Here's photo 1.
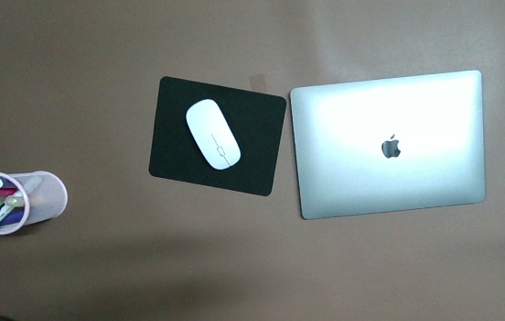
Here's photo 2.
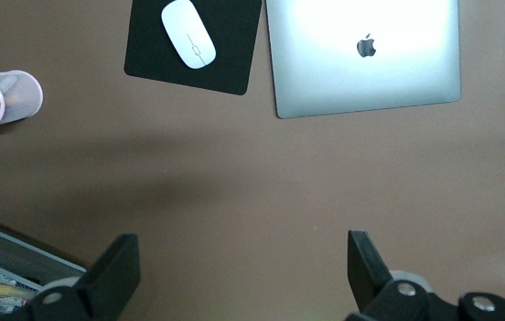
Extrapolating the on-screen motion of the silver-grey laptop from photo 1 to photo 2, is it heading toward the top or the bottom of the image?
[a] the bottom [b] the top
b
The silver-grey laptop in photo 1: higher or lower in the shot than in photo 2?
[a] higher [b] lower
b
